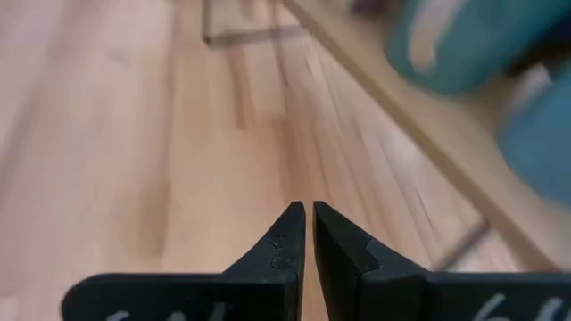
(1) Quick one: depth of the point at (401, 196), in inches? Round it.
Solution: Roughly 13 in.
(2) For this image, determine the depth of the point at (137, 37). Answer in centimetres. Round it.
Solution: I'd estimate 38 cm.
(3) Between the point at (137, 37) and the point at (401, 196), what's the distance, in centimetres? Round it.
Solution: Approximately 39 cm.
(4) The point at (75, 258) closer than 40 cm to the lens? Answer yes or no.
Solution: yes
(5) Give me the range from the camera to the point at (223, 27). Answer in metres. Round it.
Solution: Its depth is about 0.43 m.
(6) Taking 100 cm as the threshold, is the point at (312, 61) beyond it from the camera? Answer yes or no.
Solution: no
